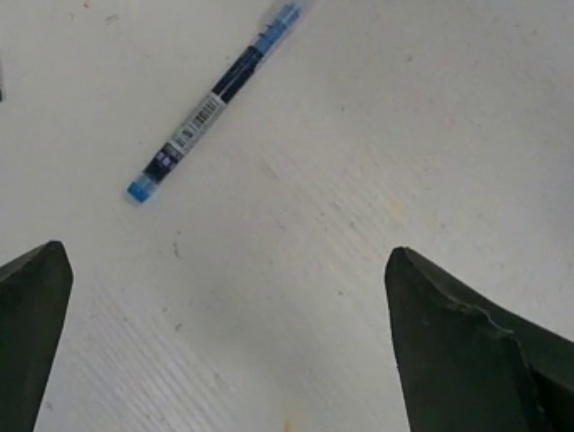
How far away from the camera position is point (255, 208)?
11.51 inches

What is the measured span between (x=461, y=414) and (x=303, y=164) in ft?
0.658

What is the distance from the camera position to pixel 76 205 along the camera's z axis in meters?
0.291

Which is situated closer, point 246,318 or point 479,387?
point 479,387

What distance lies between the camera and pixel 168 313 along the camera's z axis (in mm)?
287

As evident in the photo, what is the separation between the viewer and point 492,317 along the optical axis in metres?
0.104

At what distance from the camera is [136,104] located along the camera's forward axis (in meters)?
0.295

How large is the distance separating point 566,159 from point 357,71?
101 mm

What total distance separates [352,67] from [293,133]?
0.133 feet

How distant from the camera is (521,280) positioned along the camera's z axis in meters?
0.292

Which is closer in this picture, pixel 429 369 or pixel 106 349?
pixel 429 369

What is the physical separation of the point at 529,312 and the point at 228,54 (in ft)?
0.577

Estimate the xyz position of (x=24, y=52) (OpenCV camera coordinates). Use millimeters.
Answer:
(-123, -76, 296)

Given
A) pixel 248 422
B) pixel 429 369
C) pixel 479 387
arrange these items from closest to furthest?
pixel 479 387 → pixel 429 369 → pixel 248 422

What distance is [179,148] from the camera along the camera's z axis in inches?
11.30

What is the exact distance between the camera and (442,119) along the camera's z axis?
29.8 cm

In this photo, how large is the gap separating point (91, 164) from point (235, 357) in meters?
0.107

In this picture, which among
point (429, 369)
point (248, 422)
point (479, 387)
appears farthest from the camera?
point (248, 422)

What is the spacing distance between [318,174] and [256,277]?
5.3cm

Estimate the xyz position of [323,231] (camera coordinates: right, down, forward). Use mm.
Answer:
(16, 7, 292)

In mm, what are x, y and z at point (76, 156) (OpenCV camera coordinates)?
(-96, -27, 293)

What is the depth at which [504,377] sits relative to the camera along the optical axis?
85 millimetres
